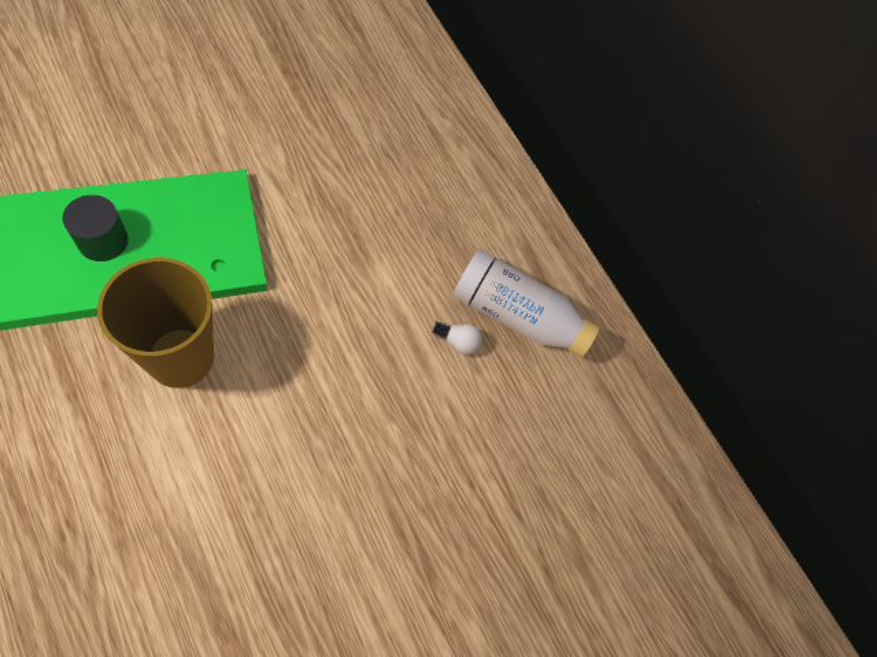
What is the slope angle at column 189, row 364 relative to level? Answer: 84 deg
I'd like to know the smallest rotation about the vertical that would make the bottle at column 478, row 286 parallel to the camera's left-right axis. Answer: 28 deg
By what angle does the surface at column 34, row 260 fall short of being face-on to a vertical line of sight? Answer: 0 deg
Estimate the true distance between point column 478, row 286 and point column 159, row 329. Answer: 25.3 centimeters
